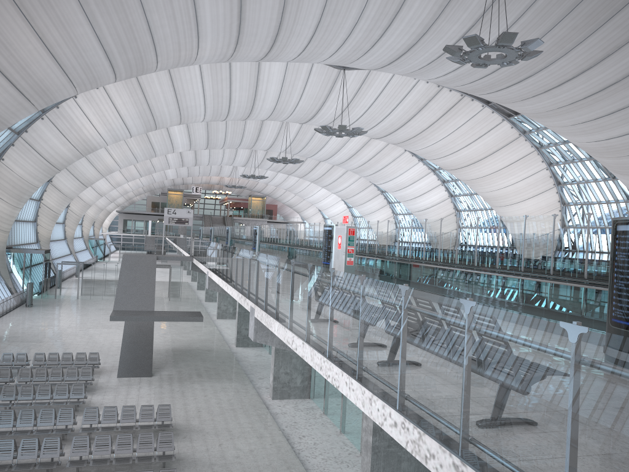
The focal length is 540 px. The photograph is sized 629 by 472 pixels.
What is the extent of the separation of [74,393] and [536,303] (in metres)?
15.7

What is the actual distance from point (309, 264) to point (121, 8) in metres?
19.8

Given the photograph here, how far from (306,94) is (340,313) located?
131 ft

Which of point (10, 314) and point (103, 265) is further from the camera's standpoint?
point (103, 265)

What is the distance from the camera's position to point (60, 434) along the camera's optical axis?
653 inches

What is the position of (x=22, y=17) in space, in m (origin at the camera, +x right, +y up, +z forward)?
(-11.33, 8.47, 21.14)

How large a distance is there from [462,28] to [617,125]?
1327 cm

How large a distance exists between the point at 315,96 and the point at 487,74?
51.9 ft

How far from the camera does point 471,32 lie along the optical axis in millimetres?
28270

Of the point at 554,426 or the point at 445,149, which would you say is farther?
the point at 445,149

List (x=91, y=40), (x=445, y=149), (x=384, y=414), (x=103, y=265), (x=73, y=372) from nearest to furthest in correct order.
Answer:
(x=384, y=414) < (x=73, y=372) < (x=91, y=40) < (x=103, y=265) < (x=445, y=149)

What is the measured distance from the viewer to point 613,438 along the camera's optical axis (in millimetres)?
2458

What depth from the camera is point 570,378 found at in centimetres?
273

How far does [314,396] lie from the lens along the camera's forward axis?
21.5 meters

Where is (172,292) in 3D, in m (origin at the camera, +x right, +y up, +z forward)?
(-12.78, -5.11, 48.95)

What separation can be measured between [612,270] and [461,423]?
434 centimetres

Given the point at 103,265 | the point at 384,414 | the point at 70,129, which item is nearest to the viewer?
the point at 384,414

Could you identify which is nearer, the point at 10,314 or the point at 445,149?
the point at 10,314

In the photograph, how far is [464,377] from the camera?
364 centimetres

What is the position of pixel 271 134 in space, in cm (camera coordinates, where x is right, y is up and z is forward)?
(-488, 1155, 6225)

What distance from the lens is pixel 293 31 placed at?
27214 millimetres

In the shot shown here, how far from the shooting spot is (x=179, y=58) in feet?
91.6

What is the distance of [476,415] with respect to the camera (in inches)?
137
